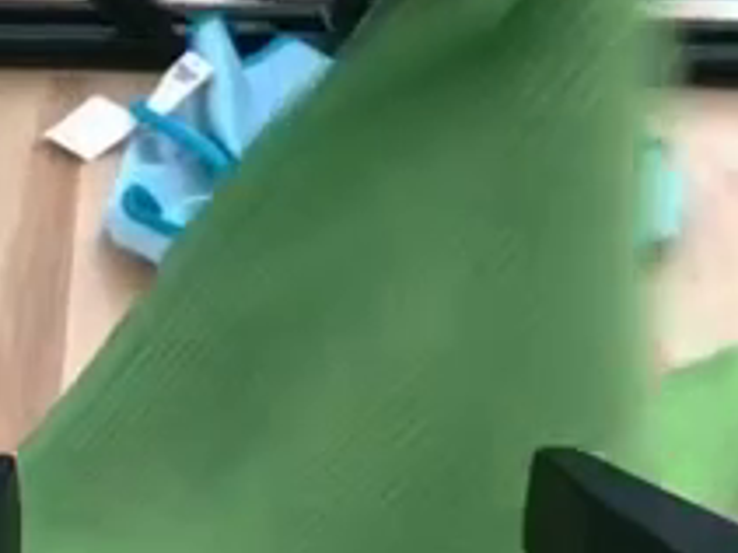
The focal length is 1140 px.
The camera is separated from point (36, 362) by 40.7 cm.
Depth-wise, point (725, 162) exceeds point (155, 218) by 18.5 cm.
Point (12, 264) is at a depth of 46.2 cm.
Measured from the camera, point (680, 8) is 82.5 cm away.
